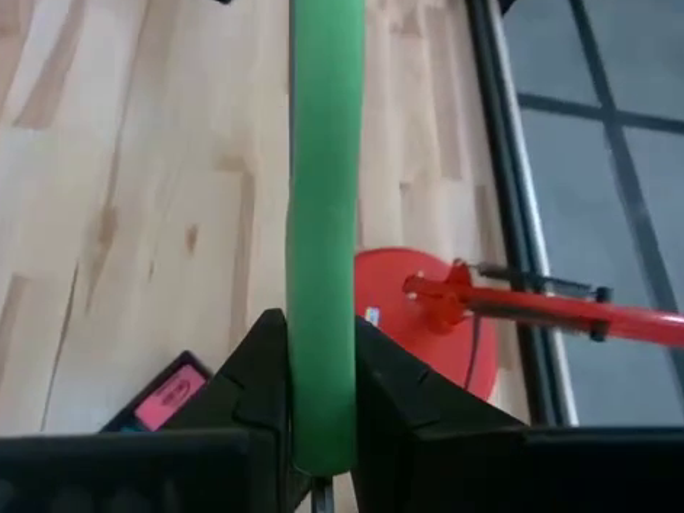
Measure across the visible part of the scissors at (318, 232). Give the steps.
Real size ~ 1.1 cm
Opposite edges: (286, 232), (354, 233)
Apparent size = sqrt((354 - 286)**2 + (233 - 232)**2) = 68 px
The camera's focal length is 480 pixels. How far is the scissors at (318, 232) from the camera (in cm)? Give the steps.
Distance from the camera = focal length * real size / apparent size = 480 * 1.1 / 68 = 7.8 cm
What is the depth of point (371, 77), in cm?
48.2
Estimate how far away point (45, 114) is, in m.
0.404
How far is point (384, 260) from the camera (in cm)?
37.3
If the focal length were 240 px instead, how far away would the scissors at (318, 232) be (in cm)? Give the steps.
Distance from the camera = focal length * real size / apparent size = 240 * 1.1 / 68 = 3.9 cm
